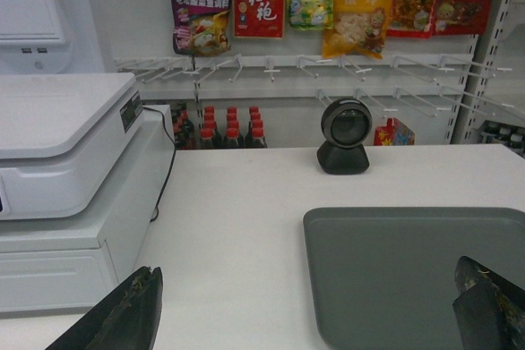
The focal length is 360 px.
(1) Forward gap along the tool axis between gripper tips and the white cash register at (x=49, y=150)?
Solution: 21 centimeters
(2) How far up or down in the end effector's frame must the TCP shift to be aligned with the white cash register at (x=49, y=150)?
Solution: down: 5 centimeters
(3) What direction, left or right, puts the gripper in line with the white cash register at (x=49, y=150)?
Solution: left
